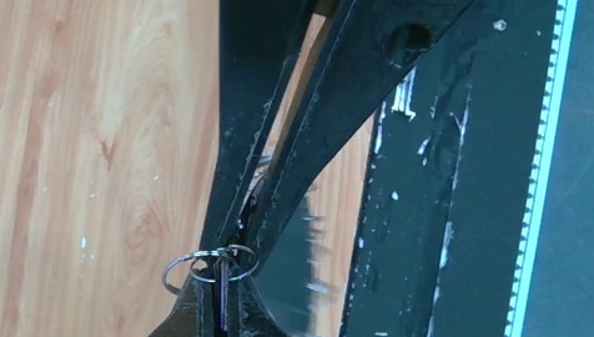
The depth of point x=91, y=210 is 41.4 cm.
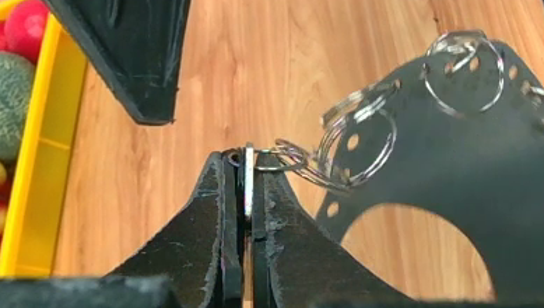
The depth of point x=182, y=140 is 54.1 cm.
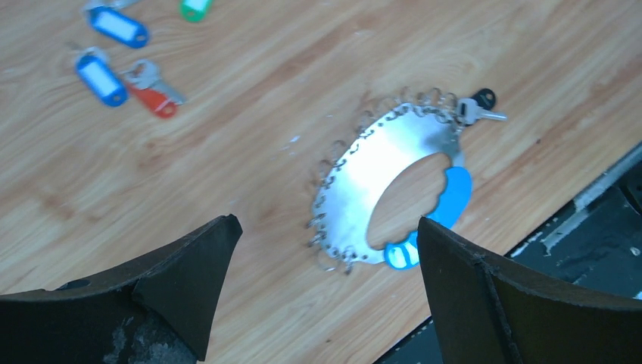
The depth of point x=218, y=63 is 28.9 cm.
